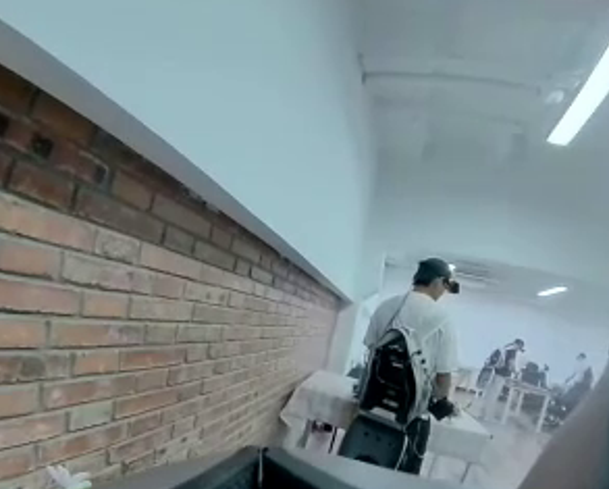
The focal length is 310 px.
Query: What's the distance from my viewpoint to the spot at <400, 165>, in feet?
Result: 11.7 feet
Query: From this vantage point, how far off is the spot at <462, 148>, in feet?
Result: 11.3 feet
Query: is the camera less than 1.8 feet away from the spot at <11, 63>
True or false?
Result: true
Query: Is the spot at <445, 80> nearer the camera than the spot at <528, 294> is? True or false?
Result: true
